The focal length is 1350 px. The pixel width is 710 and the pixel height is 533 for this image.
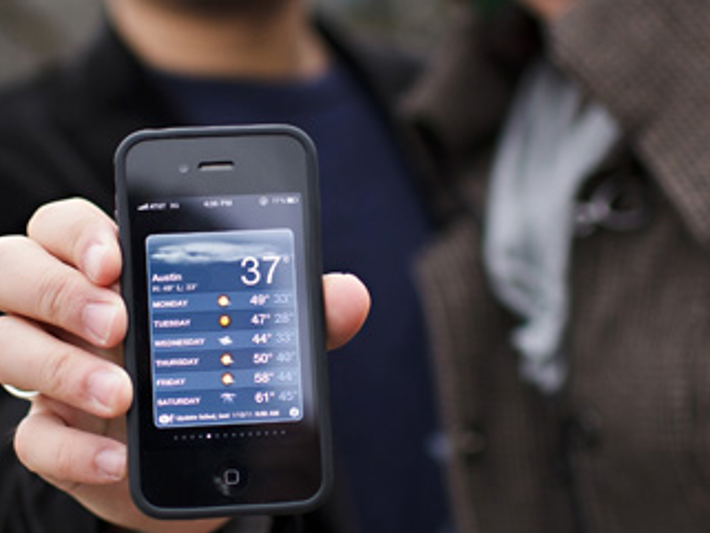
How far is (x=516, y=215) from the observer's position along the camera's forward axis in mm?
1591

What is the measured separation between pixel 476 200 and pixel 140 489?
0.85m

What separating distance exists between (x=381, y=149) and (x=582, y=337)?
17.5 inches

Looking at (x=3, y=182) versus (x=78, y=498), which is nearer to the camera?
(x=78, y=498)

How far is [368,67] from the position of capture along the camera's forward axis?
6.33 ft

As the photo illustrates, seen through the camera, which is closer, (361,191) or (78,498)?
(78,498)

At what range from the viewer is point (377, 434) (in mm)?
1506

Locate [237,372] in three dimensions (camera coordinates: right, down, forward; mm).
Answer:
(-81, 73, 930)

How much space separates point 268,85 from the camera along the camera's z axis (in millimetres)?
1782

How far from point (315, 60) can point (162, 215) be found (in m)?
1.04

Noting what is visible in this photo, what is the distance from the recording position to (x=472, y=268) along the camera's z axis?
157 centimetres

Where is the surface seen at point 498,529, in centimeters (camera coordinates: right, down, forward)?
(16, 29, 152)

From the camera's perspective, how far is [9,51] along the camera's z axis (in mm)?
11104

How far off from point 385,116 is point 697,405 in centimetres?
68

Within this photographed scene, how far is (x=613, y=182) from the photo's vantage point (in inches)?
59.3

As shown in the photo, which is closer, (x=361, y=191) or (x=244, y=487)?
(x=244, y=487)

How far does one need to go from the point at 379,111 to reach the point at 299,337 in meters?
0.99

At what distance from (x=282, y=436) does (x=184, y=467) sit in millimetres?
71

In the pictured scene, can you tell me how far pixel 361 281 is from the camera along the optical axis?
981 mm

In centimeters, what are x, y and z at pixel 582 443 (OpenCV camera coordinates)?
(25, 19, 148)

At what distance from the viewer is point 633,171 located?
1491mm
